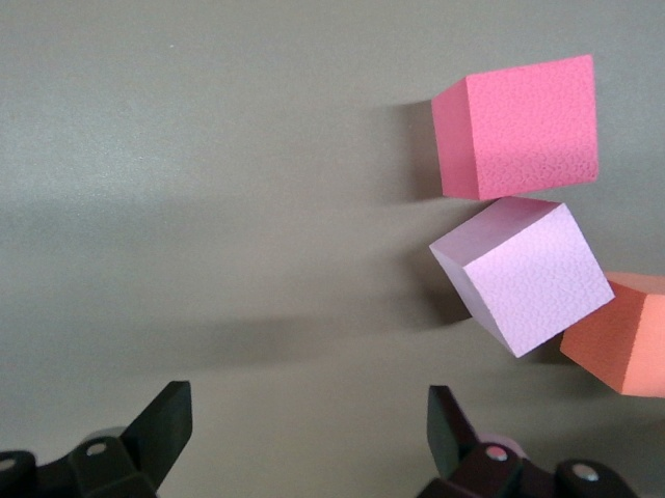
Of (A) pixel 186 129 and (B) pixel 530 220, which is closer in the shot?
(B) pixel 530 220

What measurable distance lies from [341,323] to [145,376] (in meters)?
0.137

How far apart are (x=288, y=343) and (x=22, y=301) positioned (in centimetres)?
17.5

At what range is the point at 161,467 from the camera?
125mm

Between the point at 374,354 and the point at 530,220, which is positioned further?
the point at 374,354

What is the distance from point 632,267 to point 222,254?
27.3 cm

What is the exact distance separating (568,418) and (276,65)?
12.34 inches

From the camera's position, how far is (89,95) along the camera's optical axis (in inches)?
9.33

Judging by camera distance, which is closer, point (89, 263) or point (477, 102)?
point (477, 102)

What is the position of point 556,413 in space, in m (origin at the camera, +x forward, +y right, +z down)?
(0.289, 0.160, 0.116)

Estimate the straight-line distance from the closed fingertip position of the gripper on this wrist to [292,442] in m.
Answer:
0.142

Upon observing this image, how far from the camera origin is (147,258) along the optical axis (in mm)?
256

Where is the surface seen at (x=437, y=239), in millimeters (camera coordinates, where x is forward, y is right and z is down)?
(260, 66, -9)

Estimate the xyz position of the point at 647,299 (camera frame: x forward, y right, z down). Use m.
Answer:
(0.213, 0.167, 0.025)

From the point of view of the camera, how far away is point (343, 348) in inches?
10.72

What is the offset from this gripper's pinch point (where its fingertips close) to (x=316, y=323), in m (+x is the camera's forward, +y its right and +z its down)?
(0.104, -0.002, -0.016)

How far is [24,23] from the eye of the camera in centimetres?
22.8

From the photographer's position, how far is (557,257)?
0.202 metres

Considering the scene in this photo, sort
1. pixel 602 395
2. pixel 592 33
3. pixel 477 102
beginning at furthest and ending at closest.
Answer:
pixel 602 395 > pixel 592 33 > pixel 477 102

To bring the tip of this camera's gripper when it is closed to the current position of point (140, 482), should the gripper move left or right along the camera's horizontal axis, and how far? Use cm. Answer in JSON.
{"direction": "left", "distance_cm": 3.1}

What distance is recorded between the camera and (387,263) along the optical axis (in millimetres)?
262

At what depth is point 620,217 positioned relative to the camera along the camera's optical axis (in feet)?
0.863

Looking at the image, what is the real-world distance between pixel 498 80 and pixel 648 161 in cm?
14.5

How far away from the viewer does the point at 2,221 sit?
249 mm

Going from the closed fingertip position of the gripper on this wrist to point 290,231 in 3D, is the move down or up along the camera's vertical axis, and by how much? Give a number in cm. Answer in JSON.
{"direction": "up", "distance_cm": 7.6}

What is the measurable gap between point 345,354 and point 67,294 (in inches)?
7.34

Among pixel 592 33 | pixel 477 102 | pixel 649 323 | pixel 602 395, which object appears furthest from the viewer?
pixel 602 395
